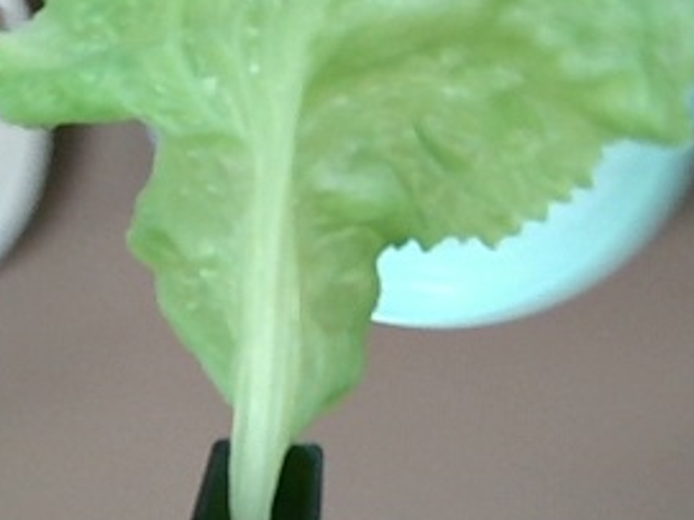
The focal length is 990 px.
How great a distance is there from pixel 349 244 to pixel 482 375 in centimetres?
28.1

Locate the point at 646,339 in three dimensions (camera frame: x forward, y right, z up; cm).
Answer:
(40.9, 12.1, -3.1)

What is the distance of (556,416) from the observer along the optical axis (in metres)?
0.429

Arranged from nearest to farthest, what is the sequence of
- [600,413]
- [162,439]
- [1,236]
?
[1,236], [600,413], [162,439]

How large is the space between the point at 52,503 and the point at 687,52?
408mm

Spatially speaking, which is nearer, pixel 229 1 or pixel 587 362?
pixel 229 1

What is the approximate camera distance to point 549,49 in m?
0.144

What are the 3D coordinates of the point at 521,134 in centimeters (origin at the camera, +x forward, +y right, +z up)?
(15.1, 2.7, 1.9)

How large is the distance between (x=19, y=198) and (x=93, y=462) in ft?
0.470

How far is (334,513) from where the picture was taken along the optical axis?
1.517 ft

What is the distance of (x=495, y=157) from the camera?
15.3cm

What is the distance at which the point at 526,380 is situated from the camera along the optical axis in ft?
1.389

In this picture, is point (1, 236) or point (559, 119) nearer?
point (559, 119)

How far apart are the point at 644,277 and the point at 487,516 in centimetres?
13.1

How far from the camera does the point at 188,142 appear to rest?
144 millimetres

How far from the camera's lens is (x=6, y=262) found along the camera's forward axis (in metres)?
0.429

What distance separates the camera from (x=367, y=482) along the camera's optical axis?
45.4 cm

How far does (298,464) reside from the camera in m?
0.154

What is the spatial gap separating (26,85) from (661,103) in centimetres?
9.5

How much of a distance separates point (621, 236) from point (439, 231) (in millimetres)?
226

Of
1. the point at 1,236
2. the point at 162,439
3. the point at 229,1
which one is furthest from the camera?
the point at 162,439

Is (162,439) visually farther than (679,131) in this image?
Yes

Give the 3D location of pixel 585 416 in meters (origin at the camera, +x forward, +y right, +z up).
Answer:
(0.427, 0.100, -0.065)
